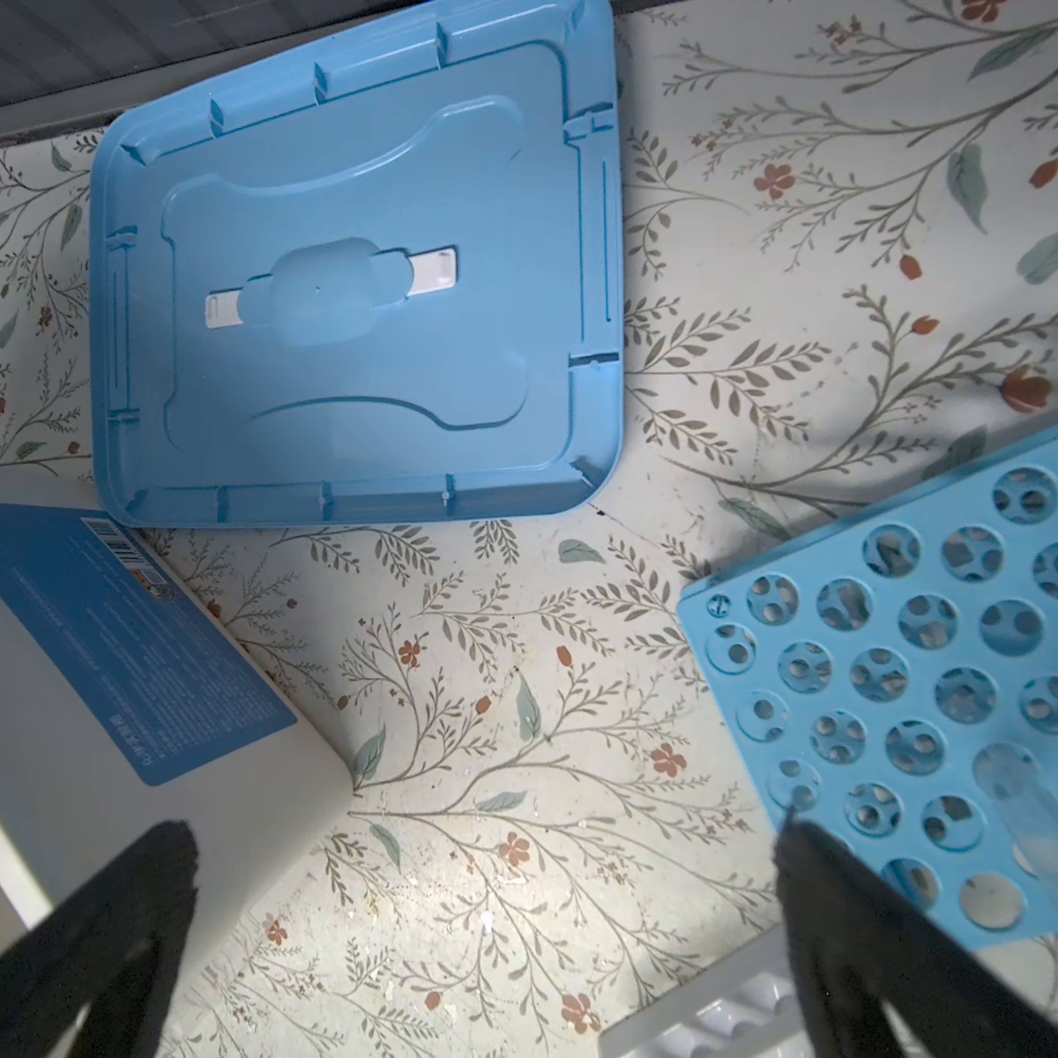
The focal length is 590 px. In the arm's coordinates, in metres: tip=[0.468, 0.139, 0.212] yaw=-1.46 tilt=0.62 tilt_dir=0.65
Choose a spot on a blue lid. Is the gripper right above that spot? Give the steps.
Blue lid: pixel (354, 288)
Spot straight below the gripper: (624, 652)
Gap right in the picture ≈ -0.142 m
Gap up in the picture ≈ 0.181 m
Picture right, in the arm's axes = (cos(yaw), sin(yaw)) = (cos(-1.46), sin(-1.46)) = (0.111, -0.994)
Picture up, in the arm's axes = (-sin(yaw), cos(yaw)) = (0.994, 0.111)
Move = gap right × picture right + gap up × picture up = -0.142 × (0.111, -0.994) + 0.181 × (0.994, 0.111) = (0.164, 0.161) m
Target = tip + move = (0.468, 0.139) + (0.164, 0.161) = (0.632, 0.300) m
Distance to move = √(0.164² + 0.161²) = 0.230 m
Lined up (within 0.02 m)? 0.230 ≥ 0.02, so no
